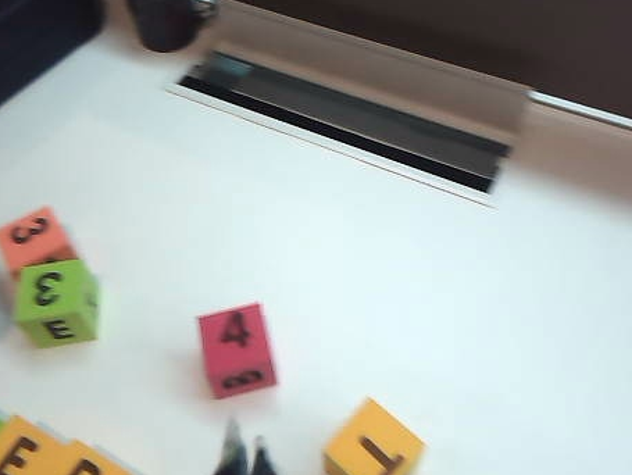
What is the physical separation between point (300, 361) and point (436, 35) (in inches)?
14.39

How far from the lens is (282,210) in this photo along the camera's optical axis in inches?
24.07

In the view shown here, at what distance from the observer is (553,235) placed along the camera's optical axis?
1.923 feet

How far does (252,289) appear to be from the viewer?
56.3cm

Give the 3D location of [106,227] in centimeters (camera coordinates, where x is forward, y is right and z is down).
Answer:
(60.7, -20.2, -1.0)

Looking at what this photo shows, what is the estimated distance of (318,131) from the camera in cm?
67.1

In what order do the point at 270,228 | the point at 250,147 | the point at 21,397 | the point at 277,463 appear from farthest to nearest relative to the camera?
the point at 250,147
the point at 270,228
the point at 21,397
the point at 277,463

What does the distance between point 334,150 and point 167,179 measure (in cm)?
17.4

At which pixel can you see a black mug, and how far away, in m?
(164, 2), 0.705 m

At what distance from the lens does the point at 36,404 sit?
50.8cm

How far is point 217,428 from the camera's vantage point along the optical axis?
49.4 cm

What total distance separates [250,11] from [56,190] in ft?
0.95

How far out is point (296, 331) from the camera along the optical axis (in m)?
0.54

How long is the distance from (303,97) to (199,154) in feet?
0.45

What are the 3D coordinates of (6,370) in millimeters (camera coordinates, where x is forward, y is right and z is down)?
(525, -256, 109)

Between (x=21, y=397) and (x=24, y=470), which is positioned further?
(x=21, y=397)

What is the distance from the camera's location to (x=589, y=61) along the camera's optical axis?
598 millimetres

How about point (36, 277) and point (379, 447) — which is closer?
point (379, 447)
